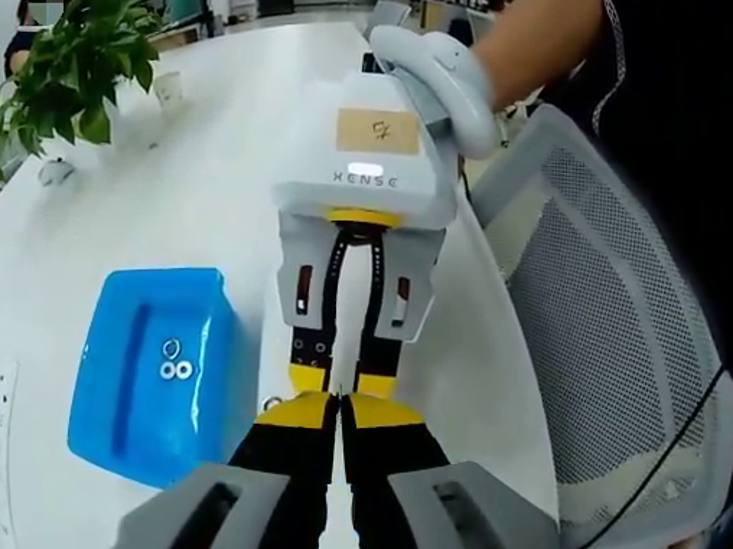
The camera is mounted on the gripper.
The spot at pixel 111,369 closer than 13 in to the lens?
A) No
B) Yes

B

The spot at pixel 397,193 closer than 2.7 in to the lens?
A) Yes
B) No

B

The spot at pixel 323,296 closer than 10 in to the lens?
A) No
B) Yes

B

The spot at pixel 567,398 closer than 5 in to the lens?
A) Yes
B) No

B

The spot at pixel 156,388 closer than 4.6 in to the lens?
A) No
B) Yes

A

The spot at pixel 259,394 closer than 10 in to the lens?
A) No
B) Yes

B

